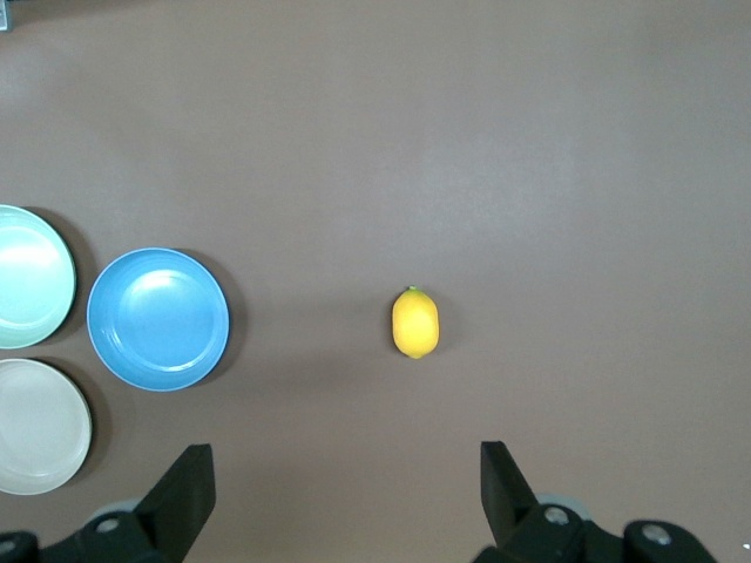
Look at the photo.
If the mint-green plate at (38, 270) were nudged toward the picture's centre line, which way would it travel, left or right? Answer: Right
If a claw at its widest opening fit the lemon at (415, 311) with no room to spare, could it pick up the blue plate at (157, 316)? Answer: No
